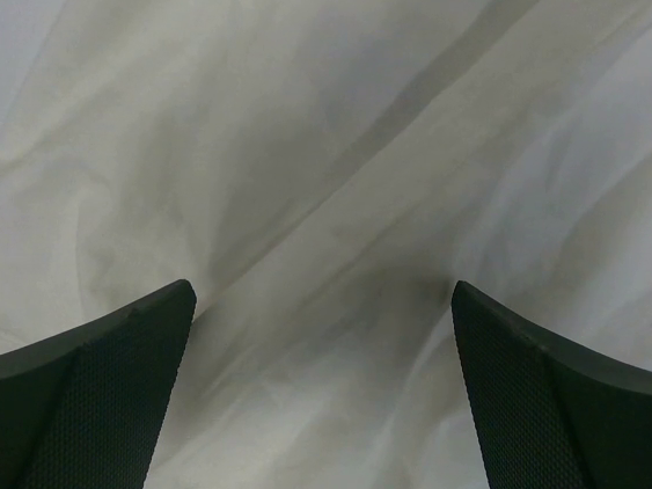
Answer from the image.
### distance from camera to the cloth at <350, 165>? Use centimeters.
It's about 14.5 cm away.

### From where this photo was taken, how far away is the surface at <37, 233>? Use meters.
0.173 m.

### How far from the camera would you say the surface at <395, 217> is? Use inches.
5.8 in or so.

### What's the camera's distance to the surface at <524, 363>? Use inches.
The camera is 3.6 in from the surface at <524, 363>.

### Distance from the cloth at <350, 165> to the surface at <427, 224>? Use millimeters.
roughly 32 mm

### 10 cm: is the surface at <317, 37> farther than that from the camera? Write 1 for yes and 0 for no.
1

